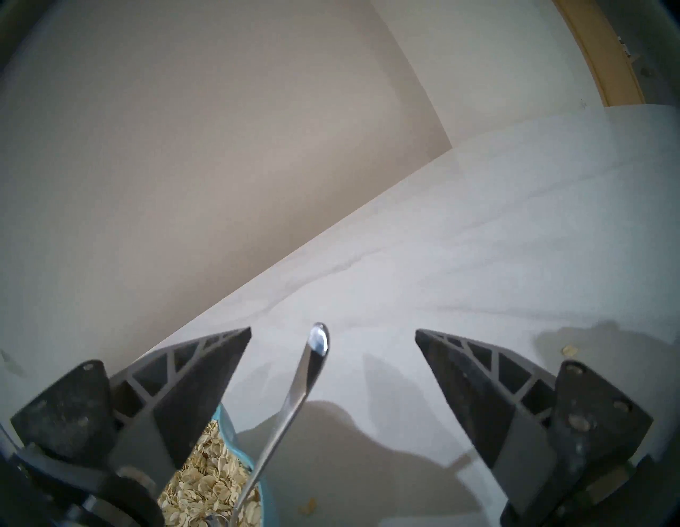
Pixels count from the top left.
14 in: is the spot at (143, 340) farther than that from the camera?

yes

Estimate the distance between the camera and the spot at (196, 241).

32.8 in

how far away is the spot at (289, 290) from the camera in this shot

18.6 in

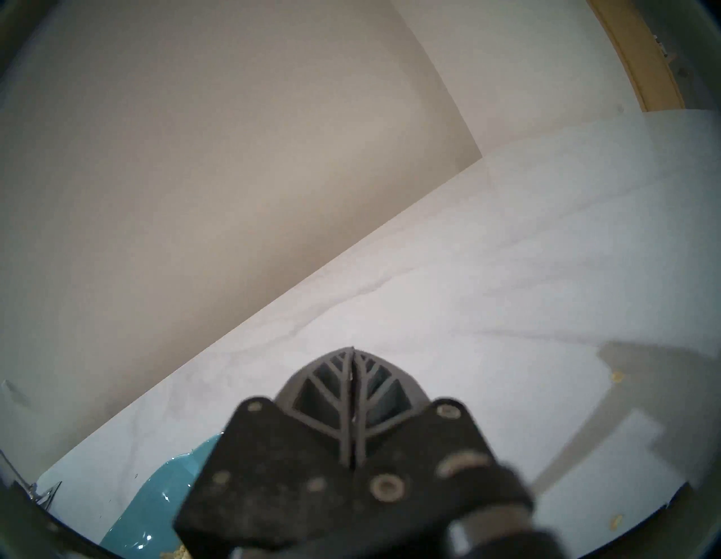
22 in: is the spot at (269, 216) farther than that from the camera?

yes

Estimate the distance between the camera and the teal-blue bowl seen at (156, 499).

6.8 in

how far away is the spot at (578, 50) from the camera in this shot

17.0 in

